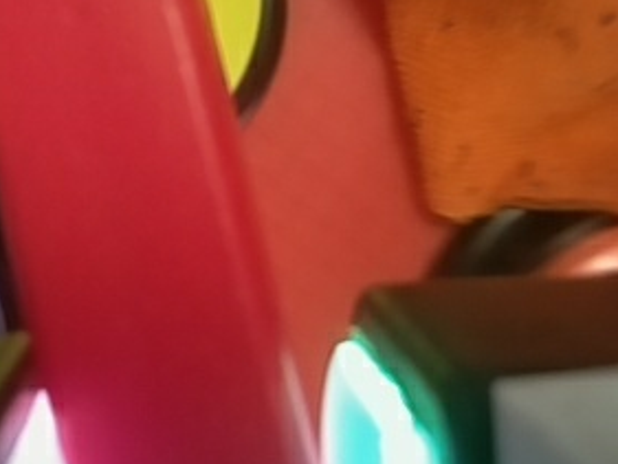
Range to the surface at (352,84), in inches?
6.7 in, roughly.
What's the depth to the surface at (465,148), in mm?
168 mm, roughly.
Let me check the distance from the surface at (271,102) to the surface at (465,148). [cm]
About 4.5 cm apart.
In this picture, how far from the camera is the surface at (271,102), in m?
Maybe 0.168 m.
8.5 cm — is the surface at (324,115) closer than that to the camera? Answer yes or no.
No.
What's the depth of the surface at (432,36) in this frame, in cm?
Around 15.8 cm.
